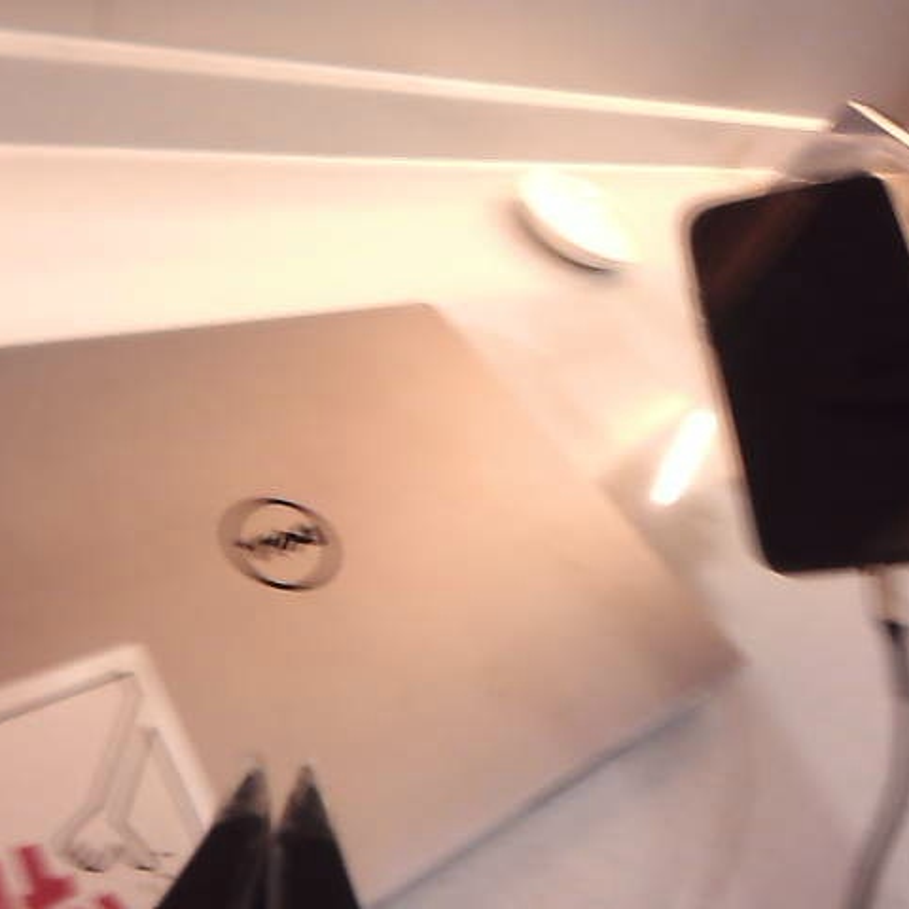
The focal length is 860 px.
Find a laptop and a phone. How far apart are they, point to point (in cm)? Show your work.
Laptop: pixel (374, 588), depth ≈ 30.5 cm
Phone: pixel (832, 349), depth ≈ 30.9 cm
Offset across the image ≈ 18.5 cm
Depth offset = 30.9 − 30.5 = 0.4 cm
Distance = √(offset across the image² + depth offset²) = √(18.5² + 0.4²) = 18.5 cm
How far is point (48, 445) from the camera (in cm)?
29.5
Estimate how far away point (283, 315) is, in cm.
43.0
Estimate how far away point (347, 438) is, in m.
0.353
